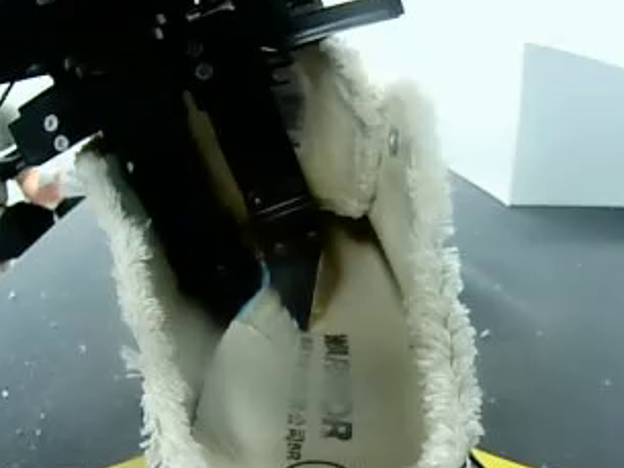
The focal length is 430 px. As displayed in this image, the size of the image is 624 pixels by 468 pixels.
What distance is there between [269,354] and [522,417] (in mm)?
93

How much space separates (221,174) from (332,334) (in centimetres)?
5.9

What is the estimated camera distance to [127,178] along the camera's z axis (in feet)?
0.389

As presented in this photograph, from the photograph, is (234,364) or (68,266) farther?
(68,266)

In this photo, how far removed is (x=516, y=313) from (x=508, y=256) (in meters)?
0.069

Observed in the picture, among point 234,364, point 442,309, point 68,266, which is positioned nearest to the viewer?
point 442,309

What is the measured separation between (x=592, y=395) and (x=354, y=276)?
0.109 meters

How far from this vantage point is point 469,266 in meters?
0.240

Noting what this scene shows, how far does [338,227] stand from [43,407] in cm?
13.6

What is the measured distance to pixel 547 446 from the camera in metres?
0.118

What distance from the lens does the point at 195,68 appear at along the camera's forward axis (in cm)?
10.9

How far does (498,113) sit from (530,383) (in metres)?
0.269

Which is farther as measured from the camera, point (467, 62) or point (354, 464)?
point (467, 62)

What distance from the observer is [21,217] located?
3.470 feet

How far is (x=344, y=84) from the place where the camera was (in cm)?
12.3

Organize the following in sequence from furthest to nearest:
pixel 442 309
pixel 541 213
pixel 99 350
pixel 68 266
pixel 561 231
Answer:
pixel 541 213 → pixel 561 231 → pixel 68 266 → pixel 99 350 → pixel 442 309

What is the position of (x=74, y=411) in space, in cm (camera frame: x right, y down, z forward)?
(-9.2, 6.4, 13.8)

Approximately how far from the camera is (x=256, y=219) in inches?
5.16

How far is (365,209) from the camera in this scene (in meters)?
0.138

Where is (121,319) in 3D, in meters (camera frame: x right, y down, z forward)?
(-0.095, 0.040, 0.198)

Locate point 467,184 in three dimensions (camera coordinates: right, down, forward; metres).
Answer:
(0.146, -0.050, 0.393)

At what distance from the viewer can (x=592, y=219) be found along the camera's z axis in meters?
0.319

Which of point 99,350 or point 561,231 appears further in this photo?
point 561,231
